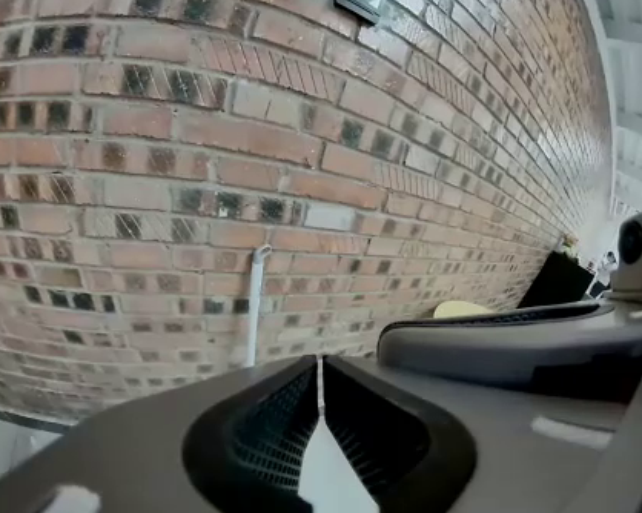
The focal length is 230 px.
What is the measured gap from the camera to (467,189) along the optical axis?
2.055 feet

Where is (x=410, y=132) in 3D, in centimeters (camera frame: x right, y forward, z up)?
(19.8, 45.3, 27.3)

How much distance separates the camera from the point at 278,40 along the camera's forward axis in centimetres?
27.7

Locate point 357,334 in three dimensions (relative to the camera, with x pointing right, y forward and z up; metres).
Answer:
(0.123, 0.767, -0.267)

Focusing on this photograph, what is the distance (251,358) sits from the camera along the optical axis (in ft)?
1.761

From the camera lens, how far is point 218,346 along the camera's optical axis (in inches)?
21.99

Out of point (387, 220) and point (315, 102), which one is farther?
point (387, 220)

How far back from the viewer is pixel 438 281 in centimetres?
81.7

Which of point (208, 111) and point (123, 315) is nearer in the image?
point (208, 111)

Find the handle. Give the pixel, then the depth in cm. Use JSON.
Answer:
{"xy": [254, 309], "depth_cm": 48.9}

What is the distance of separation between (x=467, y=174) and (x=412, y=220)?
0.775ft

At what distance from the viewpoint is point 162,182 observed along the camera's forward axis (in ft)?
1.076

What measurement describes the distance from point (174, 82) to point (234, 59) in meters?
0.096

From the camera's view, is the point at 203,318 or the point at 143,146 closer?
the point at 143,146

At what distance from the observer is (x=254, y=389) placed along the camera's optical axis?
7.4 cm

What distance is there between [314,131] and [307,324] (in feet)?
1.621

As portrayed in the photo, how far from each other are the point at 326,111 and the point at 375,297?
1.748 feet

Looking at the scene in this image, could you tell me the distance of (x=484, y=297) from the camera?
3.780ft
